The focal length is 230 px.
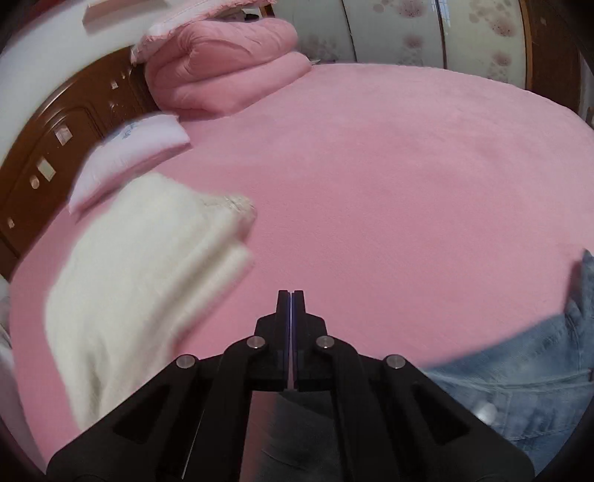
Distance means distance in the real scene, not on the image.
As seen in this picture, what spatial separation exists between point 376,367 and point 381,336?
80mm

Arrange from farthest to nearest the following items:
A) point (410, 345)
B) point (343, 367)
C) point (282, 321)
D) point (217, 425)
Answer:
point (410, 345)
point (282, 321)
point (343, 367)
point (217, 425)

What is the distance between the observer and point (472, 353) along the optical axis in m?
0.105

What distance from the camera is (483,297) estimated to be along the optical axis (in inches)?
5.01

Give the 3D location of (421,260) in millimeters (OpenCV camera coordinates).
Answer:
(103, 17, 165)

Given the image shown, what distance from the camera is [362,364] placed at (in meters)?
0.065

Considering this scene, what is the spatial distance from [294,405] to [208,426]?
10.4 cm

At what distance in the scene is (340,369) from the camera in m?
0.061

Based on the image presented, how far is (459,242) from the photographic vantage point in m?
0.163

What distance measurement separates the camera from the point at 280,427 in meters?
0.110

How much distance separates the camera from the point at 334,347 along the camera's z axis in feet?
0.237

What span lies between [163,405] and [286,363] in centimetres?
4.3

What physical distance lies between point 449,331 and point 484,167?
0.777ft

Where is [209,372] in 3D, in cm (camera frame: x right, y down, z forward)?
(-2.8, 4.4, 6.2)

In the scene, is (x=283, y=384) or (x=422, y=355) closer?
(x=283, y=384)

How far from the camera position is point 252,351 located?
69mm

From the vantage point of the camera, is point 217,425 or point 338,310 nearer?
point 217,425

